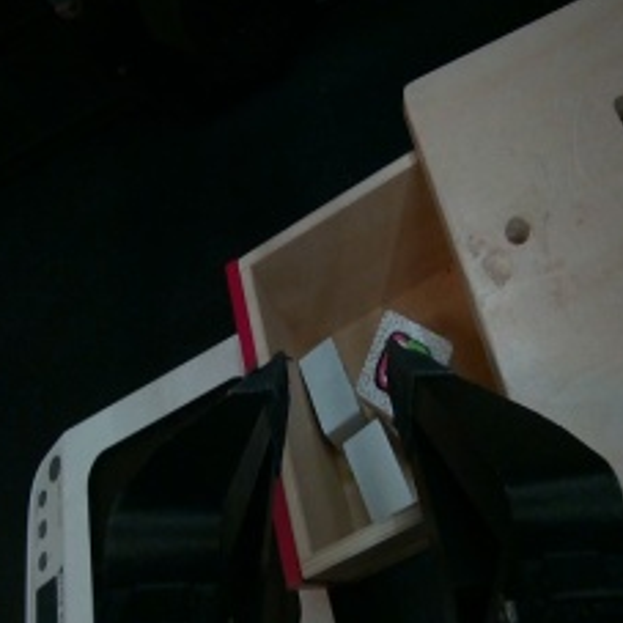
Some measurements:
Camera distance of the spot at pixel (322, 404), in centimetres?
22.0 centimetres
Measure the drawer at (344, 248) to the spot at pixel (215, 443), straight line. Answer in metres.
0.140 metres
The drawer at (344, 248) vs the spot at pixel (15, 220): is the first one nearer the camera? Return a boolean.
true
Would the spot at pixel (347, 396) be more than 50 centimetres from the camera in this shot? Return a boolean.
false
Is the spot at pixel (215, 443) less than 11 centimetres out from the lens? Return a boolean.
true
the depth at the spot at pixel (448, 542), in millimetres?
106 millimetres
